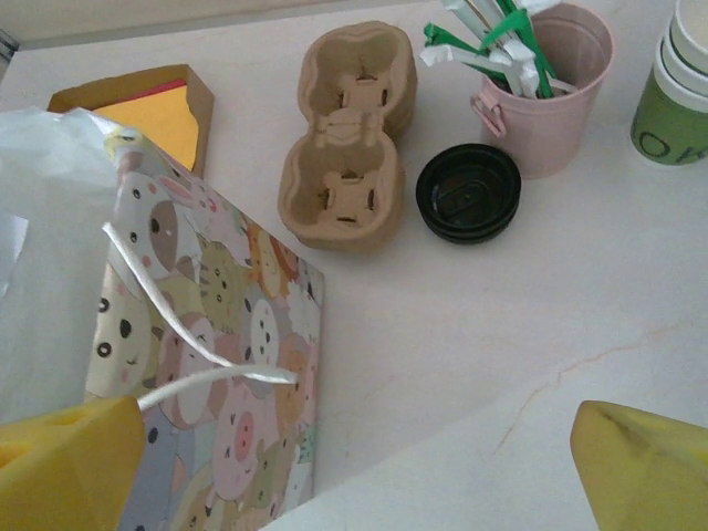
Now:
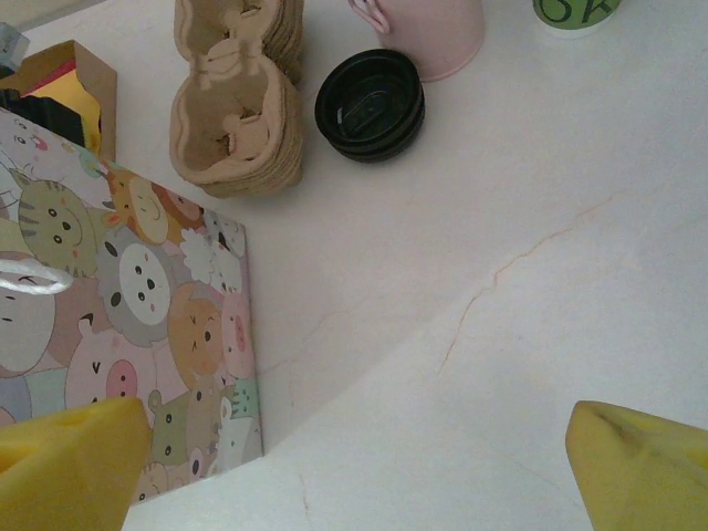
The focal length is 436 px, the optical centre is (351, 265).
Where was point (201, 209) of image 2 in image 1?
[297, 258]
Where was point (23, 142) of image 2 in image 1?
[204, 205]
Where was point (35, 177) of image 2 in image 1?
[210, 239]
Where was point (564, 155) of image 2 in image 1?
[639, 276]
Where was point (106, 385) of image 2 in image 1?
[236, 435]
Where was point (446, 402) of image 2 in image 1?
[497, 483]
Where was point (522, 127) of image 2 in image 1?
[603, 241]
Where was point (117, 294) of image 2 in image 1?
[249, 349]
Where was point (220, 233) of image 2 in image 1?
[309, 283]
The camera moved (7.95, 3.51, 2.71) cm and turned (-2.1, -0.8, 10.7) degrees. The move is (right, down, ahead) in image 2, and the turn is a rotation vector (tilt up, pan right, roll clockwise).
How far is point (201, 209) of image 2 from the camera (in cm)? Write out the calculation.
Same point in image 1: (297, 258)
Lens distortion: small
Corrected for the turn = (297, 258) rotated by (2.1, 0.8, -10.7) degrees = (301, 252)
Disparity in x = 301 − 201 = 100 px
Pixels from centre = 301 − 351 = -50 px
Depth = (focal length × move right − pixels from centre × move ahead) / disparity = (436 × 7.95 − (-50) × 2.71) / 100 = (3466.2 − (-135.5)) / 100 = 3601.7 / 100 = 36.0 cm
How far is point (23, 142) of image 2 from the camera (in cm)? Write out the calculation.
Same point in image 1: (204, 205)
Lens distortion: small
Corrected for the turn = (204, 205) rotated by (2.1, 0.8, -10.7) degrees = (200, 217)
Disparity in x = 200 − 23 = 177 px
Pixels from centre = 200 − 351 = -151 px
Depth = (focal length × move right − pixels from centre × move ahead) / disparity = (436 × 7.95 − (-151) × 2.71) / 177 = (3466.2 − (-409.21)) / 177 = 3875.41 / 177 = 21.9 cm
